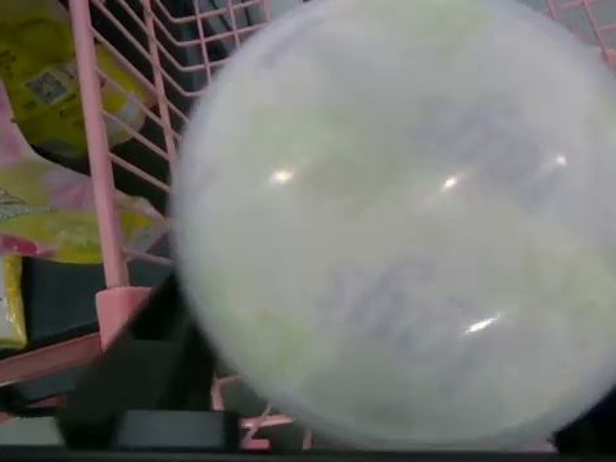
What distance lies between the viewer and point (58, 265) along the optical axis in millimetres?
406

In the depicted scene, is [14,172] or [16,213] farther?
[16,213]

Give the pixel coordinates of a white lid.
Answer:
(422, 220)

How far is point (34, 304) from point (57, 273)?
36 millimetres

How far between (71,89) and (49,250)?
5.08 inches

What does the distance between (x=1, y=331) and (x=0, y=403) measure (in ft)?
1.95

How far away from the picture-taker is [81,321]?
0.40 metres

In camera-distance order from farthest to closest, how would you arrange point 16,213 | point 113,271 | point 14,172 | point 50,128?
point 50,128 > point 16,213 > point 14,172 > point 113,271

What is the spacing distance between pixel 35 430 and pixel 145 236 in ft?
2.52

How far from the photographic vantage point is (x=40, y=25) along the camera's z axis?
11.03 inches

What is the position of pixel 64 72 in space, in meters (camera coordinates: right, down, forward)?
(-0.182, -0.119, 0.323)

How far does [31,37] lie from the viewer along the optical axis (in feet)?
0.94

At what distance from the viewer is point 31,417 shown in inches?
33.99

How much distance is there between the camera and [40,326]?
40.2 centimetres

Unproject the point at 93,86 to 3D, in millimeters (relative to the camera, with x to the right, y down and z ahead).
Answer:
(-87, -59, 175)

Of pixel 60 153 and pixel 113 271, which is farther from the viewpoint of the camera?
pixel 60 153

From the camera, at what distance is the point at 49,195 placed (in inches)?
10.71

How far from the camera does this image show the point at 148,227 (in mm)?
364
